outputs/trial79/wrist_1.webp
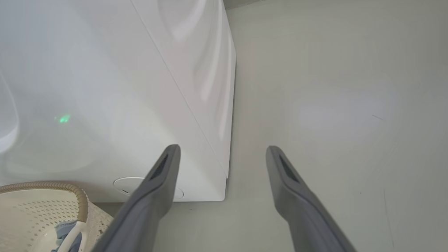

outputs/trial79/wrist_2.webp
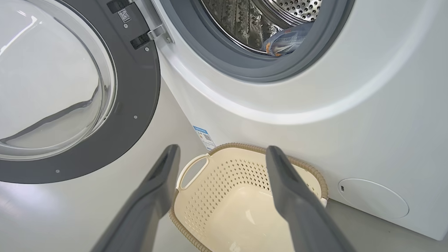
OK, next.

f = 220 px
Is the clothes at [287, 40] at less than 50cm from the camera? yes
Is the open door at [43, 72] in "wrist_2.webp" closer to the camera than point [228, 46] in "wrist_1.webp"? yes
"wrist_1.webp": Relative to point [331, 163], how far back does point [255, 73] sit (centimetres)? 19.5cm
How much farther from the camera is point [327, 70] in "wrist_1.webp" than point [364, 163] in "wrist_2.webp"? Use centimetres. 16.4cm
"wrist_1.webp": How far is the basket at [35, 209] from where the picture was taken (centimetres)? 38.7cm
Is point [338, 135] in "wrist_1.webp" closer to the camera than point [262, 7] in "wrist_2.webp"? yes
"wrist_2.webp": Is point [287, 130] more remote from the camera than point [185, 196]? no
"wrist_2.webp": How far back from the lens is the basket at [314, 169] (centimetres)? 38.7cm
